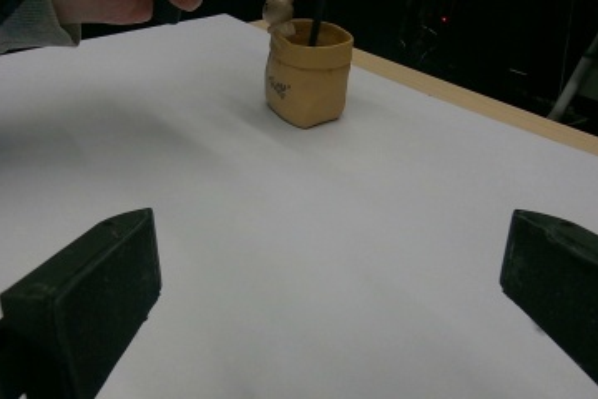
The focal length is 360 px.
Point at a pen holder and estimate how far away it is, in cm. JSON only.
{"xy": [308, 70], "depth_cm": 30.0}
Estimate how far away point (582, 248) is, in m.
0.07
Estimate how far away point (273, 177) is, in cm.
28.2
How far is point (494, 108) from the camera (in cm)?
43.1
